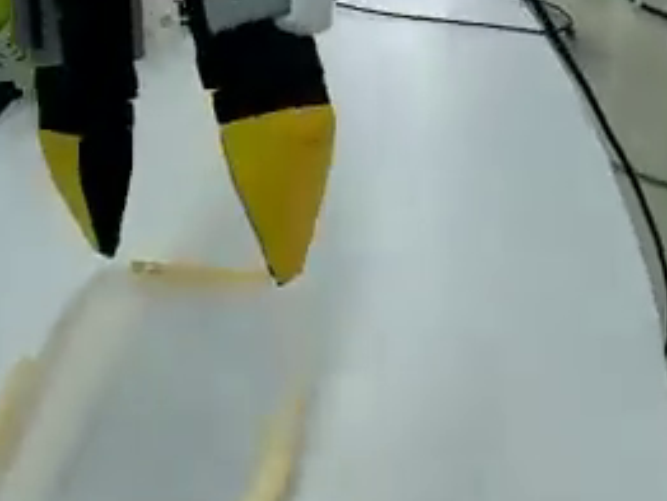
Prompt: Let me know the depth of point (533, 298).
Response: 0.320 m

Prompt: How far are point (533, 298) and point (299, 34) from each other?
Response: 0.249 m

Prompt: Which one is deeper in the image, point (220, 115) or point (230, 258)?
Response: point (230, 258)

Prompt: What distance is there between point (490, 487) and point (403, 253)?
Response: 0.154 m

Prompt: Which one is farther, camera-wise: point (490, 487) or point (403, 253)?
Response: point (403, 253)

